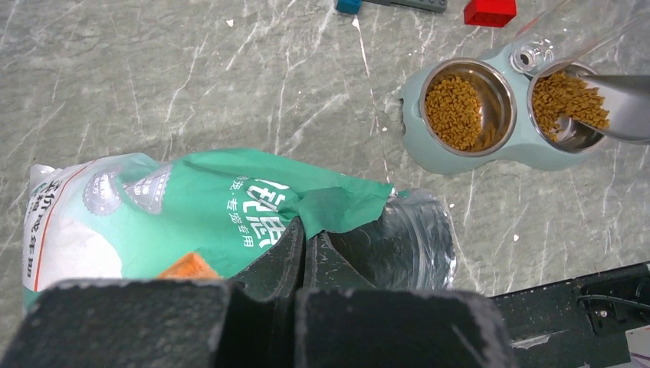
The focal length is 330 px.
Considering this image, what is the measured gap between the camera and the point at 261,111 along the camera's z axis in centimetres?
44.4

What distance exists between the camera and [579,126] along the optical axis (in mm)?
471

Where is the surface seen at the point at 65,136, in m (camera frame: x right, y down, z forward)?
(-0.323, -0.061, 0.408)

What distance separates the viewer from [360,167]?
45.4cm

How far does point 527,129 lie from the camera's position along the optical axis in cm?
43.5

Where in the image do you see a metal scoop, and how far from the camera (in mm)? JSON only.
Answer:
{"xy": [629, 103], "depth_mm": 422}

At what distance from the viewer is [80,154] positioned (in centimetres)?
40.7

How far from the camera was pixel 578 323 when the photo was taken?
46.6 cm

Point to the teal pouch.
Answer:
(215, 208)

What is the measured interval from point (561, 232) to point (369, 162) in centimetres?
30.5

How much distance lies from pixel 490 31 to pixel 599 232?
346 millimetres

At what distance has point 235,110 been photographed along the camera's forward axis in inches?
17.32

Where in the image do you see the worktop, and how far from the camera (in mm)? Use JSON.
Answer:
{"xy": [153, 85], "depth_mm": 430}

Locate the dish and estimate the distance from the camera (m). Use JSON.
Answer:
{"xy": [521, 157], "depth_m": 0.469}

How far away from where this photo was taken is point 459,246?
1.506ft

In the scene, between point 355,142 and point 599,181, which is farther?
point 599,181

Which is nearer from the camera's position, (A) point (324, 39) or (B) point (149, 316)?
(B) point (149, 316)

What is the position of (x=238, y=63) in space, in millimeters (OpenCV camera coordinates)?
(-117, -167, 448)

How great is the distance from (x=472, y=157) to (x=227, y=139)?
317 millimetres

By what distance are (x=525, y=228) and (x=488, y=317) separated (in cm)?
52.4

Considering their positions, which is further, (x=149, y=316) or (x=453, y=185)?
(x=453, y=185)
